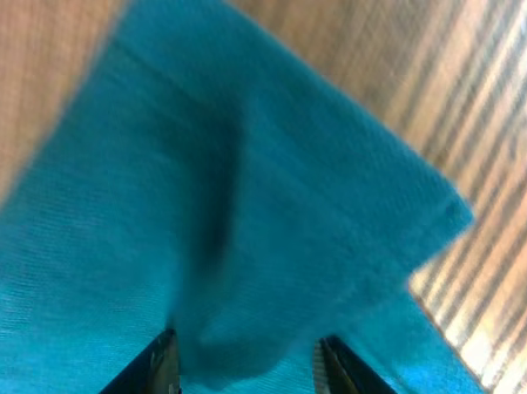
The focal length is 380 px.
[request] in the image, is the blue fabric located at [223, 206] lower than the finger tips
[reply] No.
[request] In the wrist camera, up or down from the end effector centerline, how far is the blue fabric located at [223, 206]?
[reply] Roughly 1.3in up.
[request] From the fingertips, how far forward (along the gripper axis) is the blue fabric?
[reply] The blue fabric: 0.6in.
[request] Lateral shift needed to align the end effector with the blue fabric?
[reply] Roughly 0.3in left for the blue fabric.
